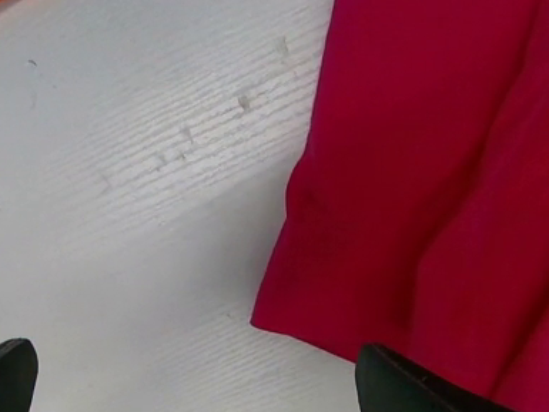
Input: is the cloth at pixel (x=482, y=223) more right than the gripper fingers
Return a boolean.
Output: true
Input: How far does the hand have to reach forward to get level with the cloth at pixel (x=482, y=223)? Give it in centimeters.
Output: 9.9
